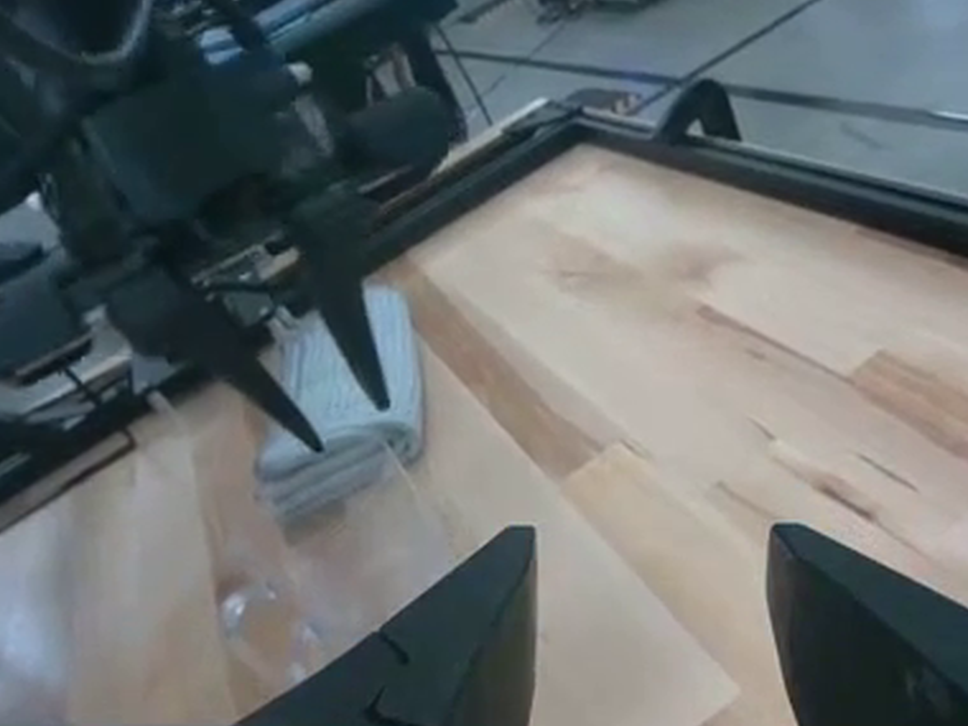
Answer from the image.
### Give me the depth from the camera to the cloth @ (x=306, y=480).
457 millimetres

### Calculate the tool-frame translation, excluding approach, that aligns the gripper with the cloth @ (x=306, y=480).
Left 158 millimetres, down 140 millimetres

